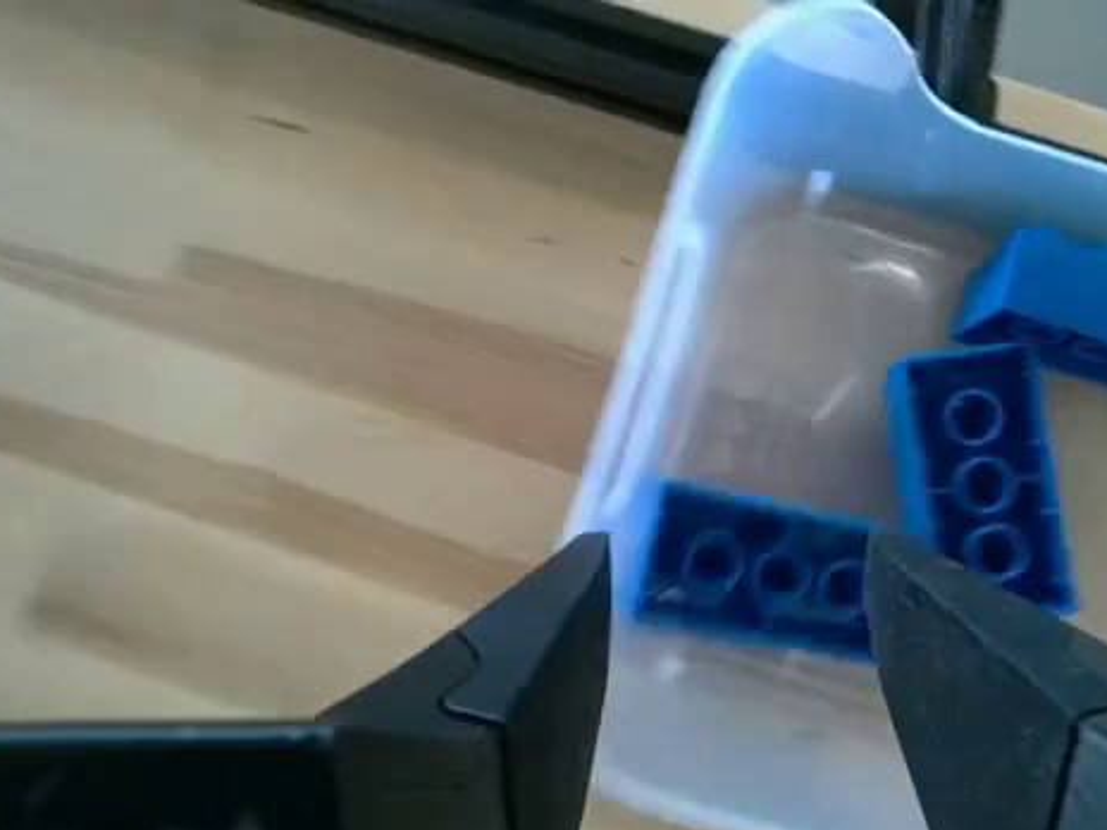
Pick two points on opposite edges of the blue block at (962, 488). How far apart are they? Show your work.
Real size ~ 3.5 cm
Endpoints: (901, 499), (1054, 473)
Apparent size = sqrt((1054 - 901)**2 + (499 - 473)**2) = 155 px
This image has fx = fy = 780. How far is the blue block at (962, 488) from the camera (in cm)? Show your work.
Distance from the camera = focal length * real size / apparent size = 780 * 3.5 / 155 = 17.6 cm
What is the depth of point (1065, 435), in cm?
20.7
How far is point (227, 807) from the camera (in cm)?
3.7
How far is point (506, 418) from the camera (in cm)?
20.9
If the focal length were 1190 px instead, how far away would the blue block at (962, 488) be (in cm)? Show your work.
Distance from the camera = focal length * real size / apparent size = 1190 * 3.5 / 155 = 26.9 cm
